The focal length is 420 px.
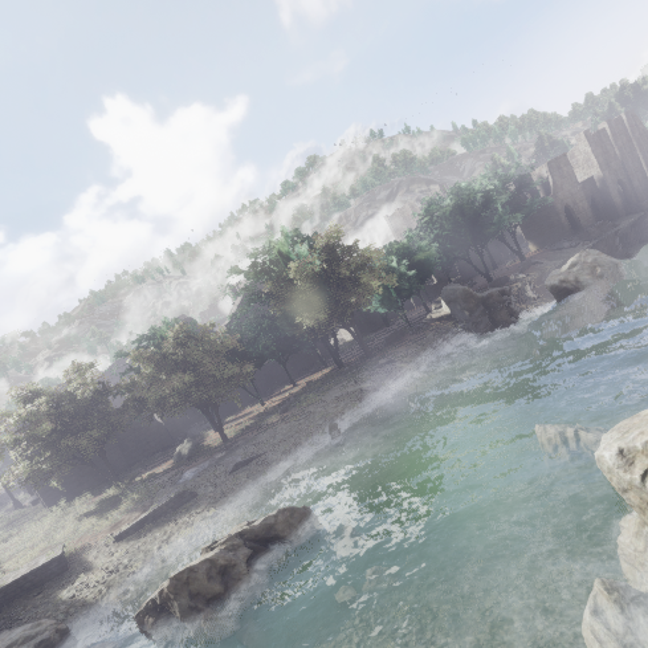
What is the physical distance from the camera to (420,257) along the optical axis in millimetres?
42731

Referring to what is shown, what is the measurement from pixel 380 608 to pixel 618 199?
214 ft

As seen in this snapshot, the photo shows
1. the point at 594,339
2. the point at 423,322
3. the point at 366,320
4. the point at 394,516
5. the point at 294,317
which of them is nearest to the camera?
the point at 394,516

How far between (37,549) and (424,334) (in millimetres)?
29751

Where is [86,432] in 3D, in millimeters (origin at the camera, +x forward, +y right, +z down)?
(26113, -14302, 6650)

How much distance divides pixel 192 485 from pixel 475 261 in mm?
54783

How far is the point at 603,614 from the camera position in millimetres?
6756

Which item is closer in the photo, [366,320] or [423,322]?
[423,322]

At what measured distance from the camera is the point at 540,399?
18288 millimetres

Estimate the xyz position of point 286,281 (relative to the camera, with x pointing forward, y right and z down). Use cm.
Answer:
(3576, -301, -346)

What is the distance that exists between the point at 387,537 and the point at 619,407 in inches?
379

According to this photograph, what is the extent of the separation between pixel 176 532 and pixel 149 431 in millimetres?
20610

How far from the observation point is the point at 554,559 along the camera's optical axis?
9.71 m

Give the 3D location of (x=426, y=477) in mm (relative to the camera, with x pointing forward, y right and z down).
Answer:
(16166, 4010, 6029)

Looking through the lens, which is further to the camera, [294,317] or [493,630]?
[294,317]

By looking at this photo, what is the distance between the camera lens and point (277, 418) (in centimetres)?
2874

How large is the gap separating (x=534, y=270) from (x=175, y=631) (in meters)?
46.5

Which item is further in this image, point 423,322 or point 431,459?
point 423,322

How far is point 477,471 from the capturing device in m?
15.0

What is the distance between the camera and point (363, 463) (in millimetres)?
19650

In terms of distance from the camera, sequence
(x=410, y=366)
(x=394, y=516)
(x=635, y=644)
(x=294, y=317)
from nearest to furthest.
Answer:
(x=635, y=644) < (x=394, y=516) < (x=410, y=366) < (x=294, y=317)

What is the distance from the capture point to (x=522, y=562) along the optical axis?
10.0 metres

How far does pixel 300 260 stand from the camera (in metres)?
33.2
